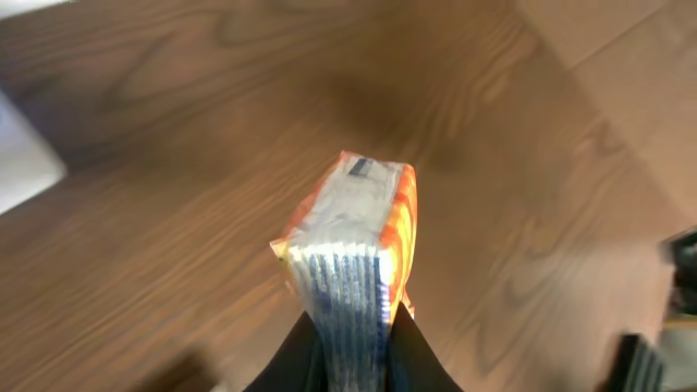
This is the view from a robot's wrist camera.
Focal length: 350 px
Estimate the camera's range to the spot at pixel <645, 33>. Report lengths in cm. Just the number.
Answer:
62.7
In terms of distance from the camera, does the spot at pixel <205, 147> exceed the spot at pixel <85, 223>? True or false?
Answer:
True
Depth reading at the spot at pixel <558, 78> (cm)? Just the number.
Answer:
66.5
